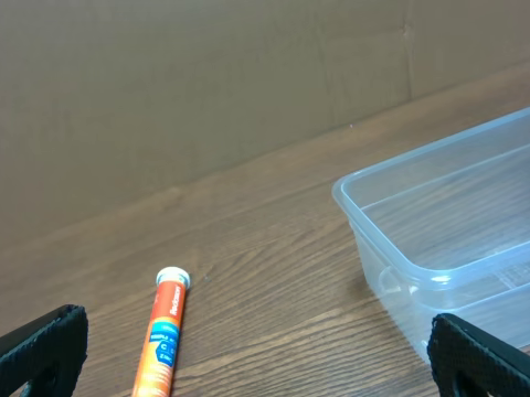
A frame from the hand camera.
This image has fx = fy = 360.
lateral correction for the container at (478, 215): Right
the container distance to camera: 34.8 cm
